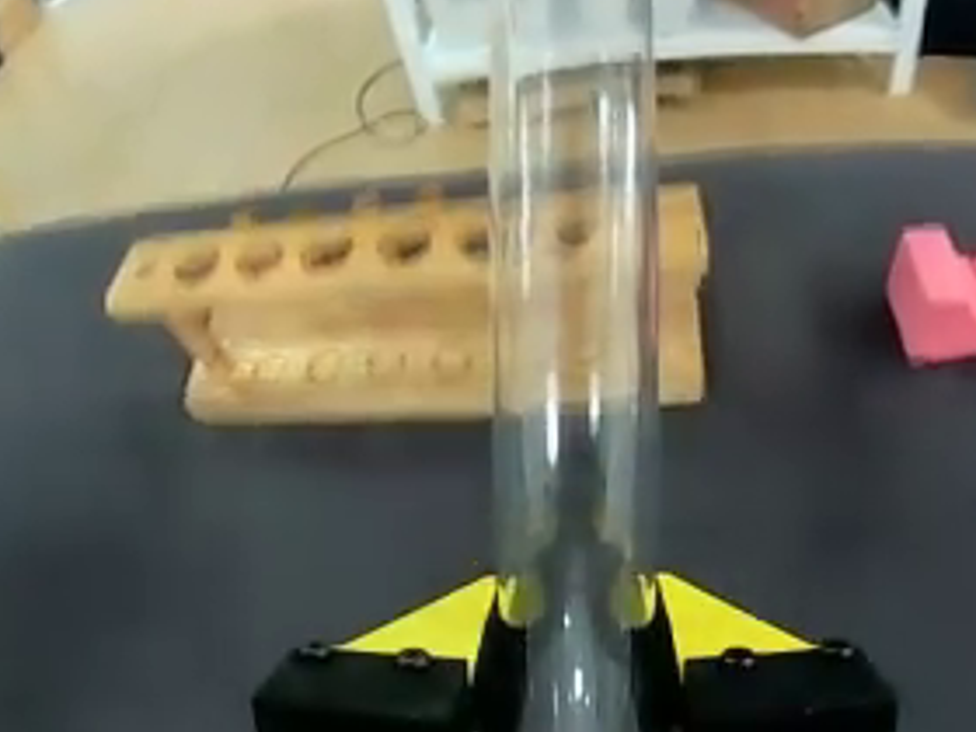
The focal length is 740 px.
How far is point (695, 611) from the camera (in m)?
0.095
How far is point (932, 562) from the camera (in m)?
0.248
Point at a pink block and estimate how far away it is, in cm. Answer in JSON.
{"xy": [942, 308], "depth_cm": 27.7}
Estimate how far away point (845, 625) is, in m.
0.238
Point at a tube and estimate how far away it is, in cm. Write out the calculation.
Location: (569, 61)
Opposite edges: (496, 446), (657, 446)
Size in pixels = 657 − 496 = 161 px
Actual size ≈ 2.2 cm
Depth = focal length × actual size ÷ size in pixels = 740 × 2.2 ÷ 161 = 10.1 cm
